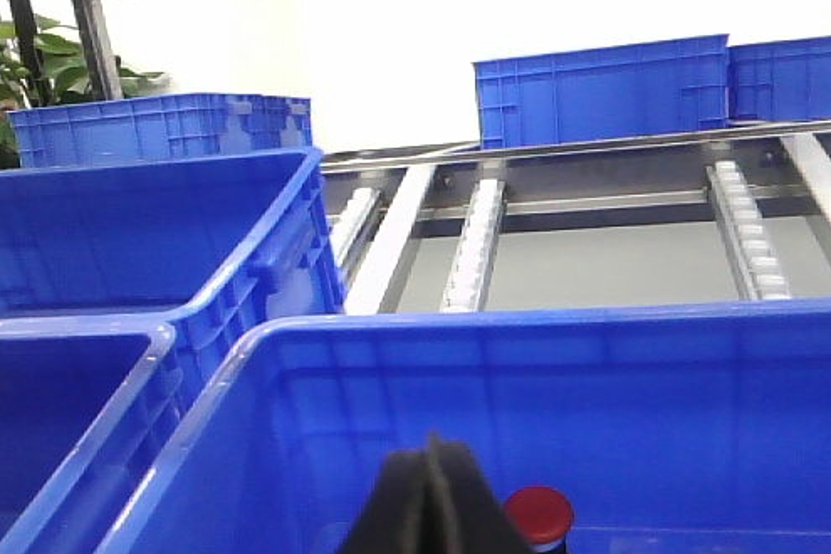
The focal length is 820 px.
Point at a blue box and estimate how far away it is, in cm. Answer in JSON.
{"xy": [657, 88], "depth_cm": 144.7}
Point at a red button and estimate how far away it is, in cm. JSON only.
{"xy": [541, 512], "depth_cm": 45.4}
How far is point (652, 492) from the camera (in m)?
0.511
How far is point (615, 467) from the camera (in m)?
0.506
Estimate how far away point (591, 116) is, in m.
1.484
